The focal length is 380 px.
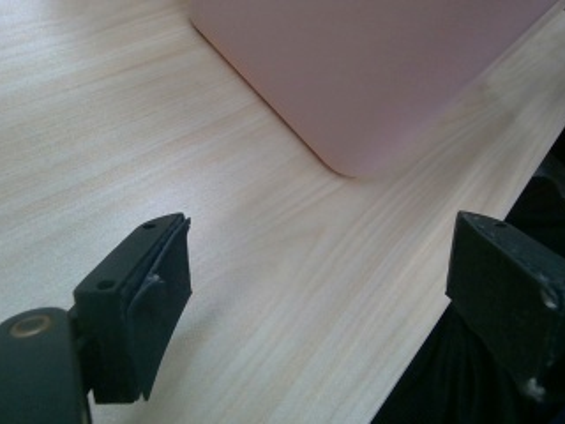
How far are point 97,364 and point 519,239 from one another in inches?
3.55

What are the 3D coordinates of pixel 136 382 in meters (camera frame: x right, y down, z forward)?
(-0.027, 0.031, 0.070)

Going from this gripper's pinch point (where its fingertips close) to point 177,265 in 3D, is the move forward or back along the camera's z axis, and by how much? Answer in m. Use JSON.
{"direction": "back", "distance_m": 0.022}

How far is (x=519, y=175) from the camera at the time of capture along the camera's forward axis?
0.899 feet

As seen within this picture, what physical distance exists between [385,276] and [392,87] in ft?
0.303

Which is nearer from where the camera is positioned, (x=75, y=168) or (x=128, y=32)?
(x=75, y=168)

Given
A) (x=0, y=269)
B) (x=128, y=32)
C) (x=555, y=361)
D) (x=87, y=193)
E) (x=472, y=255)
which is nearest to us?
(x=555, y=361)

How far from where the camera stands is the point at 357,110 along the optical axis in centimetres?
18.8

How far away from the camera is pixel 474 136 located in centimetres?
27.8

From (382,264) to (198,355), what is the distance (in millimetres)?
103

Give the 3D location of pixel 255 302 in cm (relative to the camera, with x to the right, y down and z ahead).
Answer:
(-1.2, 4.0, 16.7)

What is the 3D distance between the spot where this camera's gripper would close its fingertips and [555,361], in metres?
0.063

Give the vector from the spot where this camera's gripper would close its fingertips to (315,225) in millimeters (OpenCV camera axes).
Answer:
(7, -1, 83)

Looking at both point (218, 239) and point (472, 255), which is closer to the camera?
point (472, 255)

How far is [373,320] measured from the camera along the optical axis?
18.2cm

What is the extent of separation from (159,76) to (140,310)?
0.164 meters

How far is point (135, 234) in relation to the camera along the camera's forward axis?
0.285 ft

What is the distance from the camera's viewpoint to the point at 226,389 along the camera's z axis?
0.483ft

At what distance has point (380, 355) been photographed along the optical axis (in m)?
0.175

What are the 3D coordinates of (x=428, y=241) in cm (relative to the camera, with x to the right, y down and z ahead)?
(8.3, 1.7, 21.7)

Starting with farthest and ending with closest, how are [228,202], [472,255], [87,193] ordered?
1. [228,202]
2. [87,193]
3. [472,255]

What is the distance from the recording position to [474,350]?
0.891ft

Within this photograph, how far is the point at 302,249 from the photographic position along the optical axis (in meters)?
0.187

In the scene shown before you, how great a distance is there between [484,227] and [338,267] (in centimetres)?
10.4

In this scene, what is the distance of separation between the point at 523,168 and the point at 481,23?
17.6cm

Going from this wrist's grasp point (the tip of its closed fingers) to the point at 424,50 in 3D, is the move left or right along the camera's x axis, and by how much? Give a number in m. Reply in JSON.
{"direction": "right", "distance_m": 0.048}
